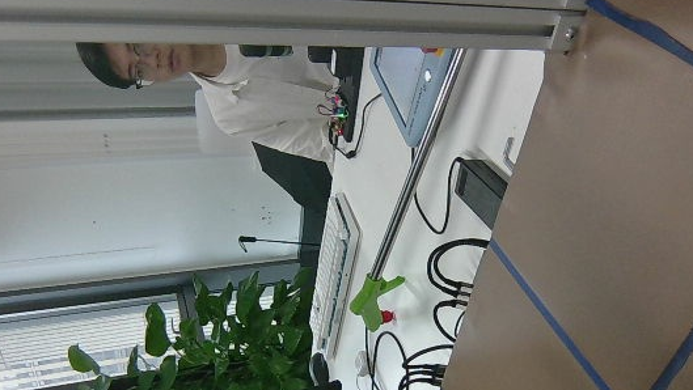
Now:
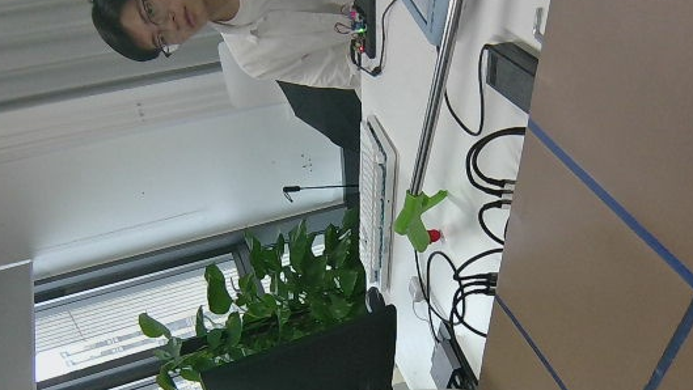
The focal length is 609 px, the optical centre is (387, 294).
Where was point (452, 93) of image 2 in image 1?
[422, 192]
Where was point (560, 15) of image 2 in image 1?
[529, 156]
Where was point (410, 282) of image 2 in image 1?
[357, 355]
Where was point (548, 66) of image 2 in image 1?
[514, 198]
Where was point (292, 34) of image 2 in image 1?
[274, 103]
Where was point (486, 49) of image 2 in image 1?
[458, 161]
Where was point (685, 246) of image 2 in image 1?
[619, 382]
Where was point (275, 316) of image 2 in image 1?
[213, 364]
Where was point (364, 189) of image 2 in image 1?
[324, 259]
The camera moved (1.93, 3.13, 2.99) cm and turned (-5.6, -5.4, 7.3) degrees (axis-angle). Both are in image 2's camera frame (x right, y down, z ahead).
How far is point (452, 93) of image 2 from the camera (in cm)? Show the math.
Match in image 1: (422, 192)
Lens distortion: small
Without the rotation = (422, 192) rotated by (5.6, 5.4, -7.3) degrees = (464, 121)
Shift in y = 121 − 93 = 28 px
Pixels from centre = 121 − 294 = -173 px
Depth = (focal length × move down − pixels from centre × move ahead) ÷ shift = (609 × 3.13 − (-173) × 2.99) ÷ 28 = (1906.17 − (-517.27)) ÷ 28 = 2423.44 ÷ 28 = 86.6 cm
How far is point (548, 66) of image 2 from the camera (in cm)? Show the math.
Match in image 1: (514, 198)
Lens distortion: small
Without the rotation = (514, 198) rotated by (5.6, 5.4, -7.3) degrees = (561, 113)
Shift in y = 113 − 66 = 47 px
Pixels from centre = 113 − 294 = -181 px
Depth = (focal length × move down − pixels from centre × move ahead) ÷ shift = (609 × 3.13 − (-181) × 2.99) ÷ 47 = (1906.17 − (-541.19)) ÷ 47 = 2447.36 ÷ 47 = 52.1 cm
